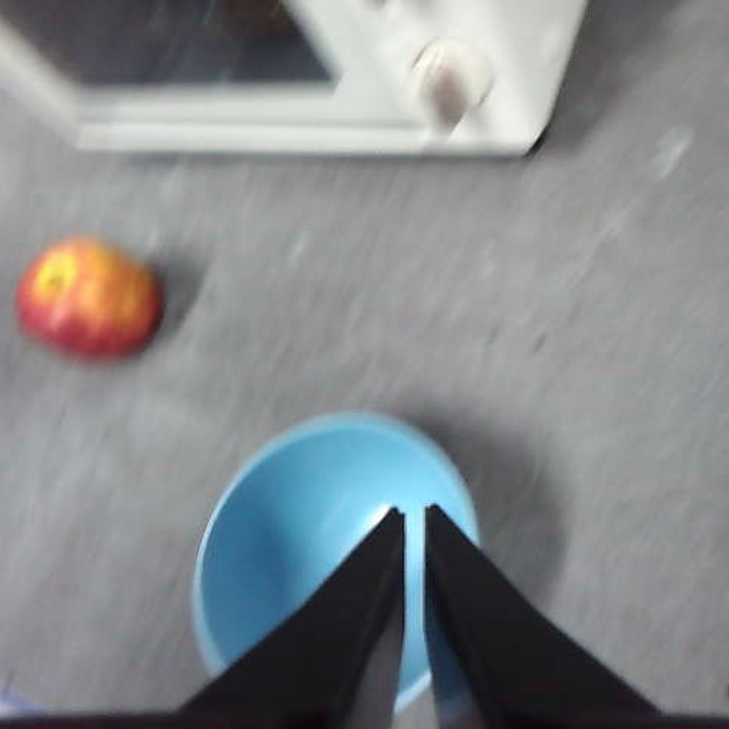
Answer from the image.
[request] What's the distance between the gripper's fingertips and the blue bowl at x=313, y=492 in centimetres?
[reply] 20.4 centimetres
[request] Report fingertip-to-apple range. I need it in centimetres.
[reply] 32.7 centimetres
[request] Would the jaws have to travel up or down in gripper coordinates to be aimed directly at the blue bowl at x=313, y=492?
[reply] down
